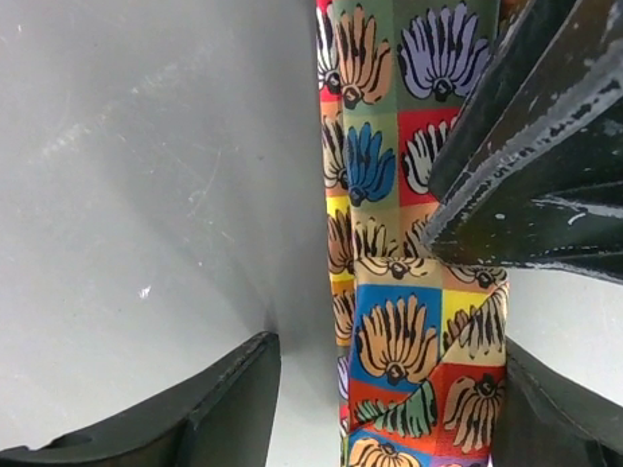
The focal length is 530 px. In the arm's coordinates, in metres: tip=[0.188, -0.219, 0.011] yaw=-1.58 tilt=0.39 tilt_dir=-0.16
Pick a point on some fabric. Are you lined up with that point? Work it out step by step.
Fabric: at (408, 20)
Where the gripper would land: (374, 344)
Offset right in the picture ≈ 0.007 m
Offset up in the picture ≈ 0.083 m
Picture right, in the arm's axes = (cos(yaw), sin(yaw)) = (cos(-1.58), sin(-1.58)) = (-0.009, -1.000)
Picture up, in the arm's axes = (-sin(yaw), cos(yaw)) = (1.000, -0.009)
Move = offset right * picture right + offset up * picture up = 0.007 * (-0.009, -1.000) + 0.083 * (1.000, -0.009) = (0.083, -0.008) m
Goal = tip + move = (0.188, -0.219) + (0.083, -0.008) = (0.271, -0.227) m
Length of the move = sqrt(0.083^2 + (-0.008)^2) = 0.083 m
Lined up (within 0.02 m)? 0.083 >= 0.02, so no
